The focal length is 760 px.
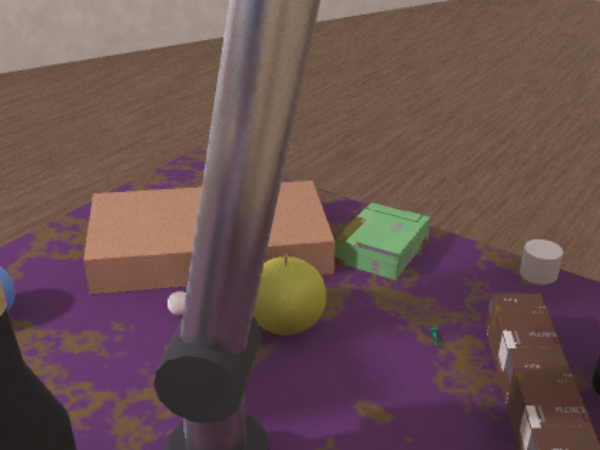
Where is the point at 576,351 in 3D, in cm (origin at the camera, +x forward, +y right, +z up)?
(64.6, 24.0, -11.0)

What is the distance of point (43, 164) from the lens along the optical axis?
105.26 inches

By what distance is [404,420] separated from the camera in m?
0.57

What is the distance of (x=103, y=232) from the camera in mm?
737

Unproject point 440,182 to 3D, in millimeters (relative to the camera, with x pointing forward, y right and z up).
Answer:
(2584, 477, 143)

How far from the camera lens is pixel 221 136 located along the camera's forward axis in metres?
0.38

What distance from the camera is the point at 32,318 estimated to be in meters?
0.69

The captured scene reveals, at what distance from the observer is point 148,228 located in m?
0.74

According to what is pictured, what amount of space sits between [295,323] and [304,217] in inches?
6.25

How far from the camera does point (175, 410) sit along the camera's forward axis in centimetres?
46.2

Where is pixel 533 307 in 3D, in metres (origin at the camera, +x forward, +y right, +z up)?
(0.634, 0.197, -0.069)

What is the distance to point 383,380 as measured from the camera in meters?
0.61

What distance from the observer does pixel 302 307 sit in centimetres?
63.1
